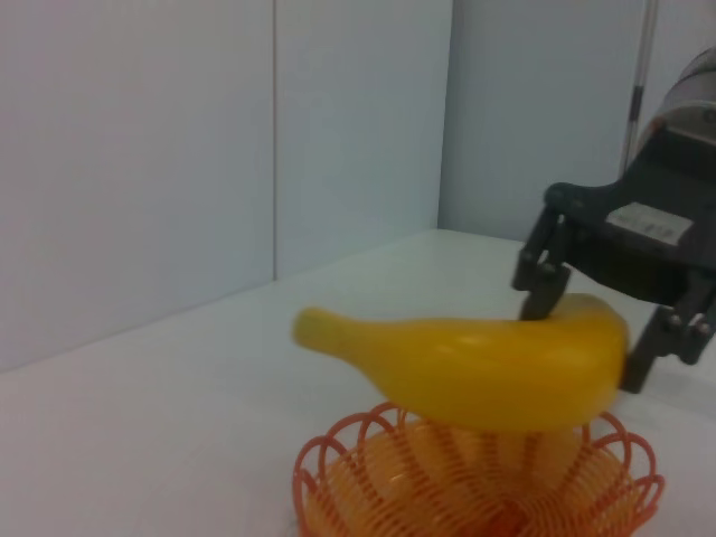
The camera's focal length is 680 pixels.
Say which is nearer to the lens: point <545, 66> or point <590, 487>.
Answer:
point <590, 487>
Where along the depth axis is point <125, 112>, counting from the camera? Measure in cm. Number only.
Answer:
51.3
Work out how far point <411, 314> is from point <443, 278>. Measure in cm. Number only.
Answer:
13.5
From the camera, how far is point <411, 314>? Measure in cm. Number only.
Answer:
63.3
Calculate the distance from point <590, 487> to point <470, 508>. Measure in cm. Number only.
Answer:
5.8
